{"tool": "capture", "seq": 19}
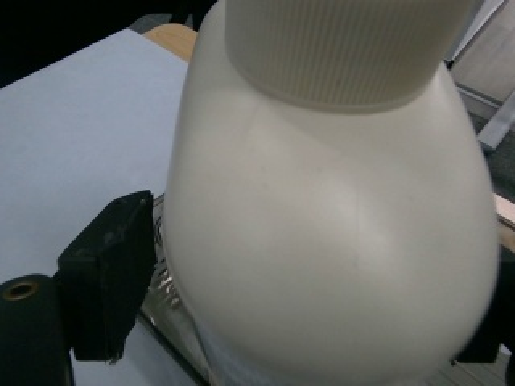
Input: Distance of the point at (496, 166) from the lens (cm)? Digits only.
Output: 117.8
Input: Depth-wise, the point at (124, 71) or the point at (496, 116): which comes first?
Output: point at (124, 71)
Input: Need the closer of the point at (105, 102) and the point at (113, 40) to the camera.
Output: point at (105, 102)
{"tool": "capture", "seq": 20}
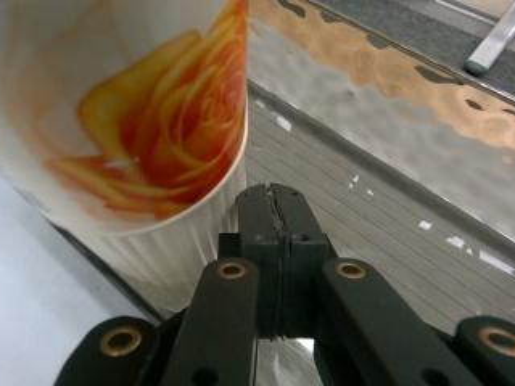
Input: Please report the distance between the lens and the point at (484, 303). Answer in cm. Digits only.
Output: 18.2
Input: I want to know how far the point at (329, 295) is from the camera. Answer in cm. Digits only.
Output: 6.8
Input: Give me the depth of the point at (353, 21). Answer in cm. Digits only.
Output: 16.6
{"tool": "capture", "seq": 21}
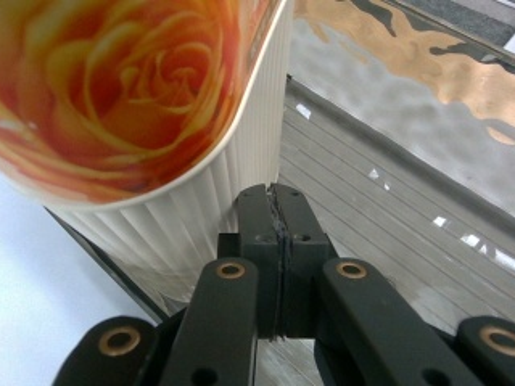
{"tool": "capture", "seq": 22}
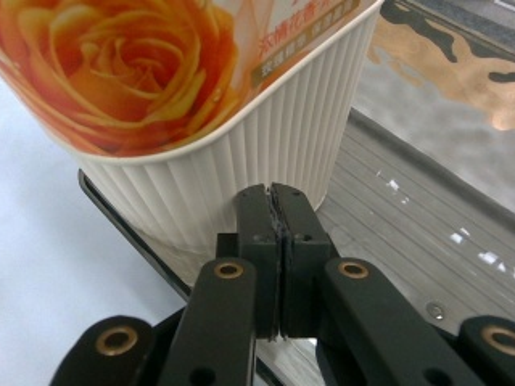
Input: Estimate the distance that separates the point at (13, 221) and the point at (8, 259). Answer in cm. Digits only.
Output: 2.3
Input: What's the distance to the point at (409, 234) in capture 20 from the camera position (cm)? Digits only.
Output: 19.7
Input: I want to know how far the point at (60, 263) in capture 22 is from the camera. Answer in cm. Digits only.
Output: 17.8
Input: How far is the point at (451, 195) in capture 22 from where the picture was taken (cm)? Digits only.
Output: 19.7
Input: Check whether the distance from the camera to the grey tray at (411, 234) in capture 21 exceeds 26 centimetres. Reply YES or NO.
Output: NO.
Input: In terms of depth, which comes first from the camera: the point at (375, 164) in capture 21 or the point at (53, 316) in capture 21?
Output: point at (53, 316) in capture 21
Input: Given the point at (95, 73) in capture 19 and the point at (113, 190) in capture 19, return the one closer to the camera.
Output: point at (113, 190) in capture 19
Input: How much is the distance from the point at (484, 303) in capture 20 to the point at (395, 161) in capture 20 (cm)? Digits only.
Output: 8.7
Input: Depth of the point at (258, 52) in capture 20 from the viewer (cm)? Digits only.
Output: 22.3
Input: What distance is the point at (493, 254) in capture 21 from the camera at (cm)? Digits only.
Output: 18.0
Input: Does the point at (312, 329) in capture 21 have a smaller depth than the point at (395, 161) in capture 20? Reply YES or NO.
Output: YES.
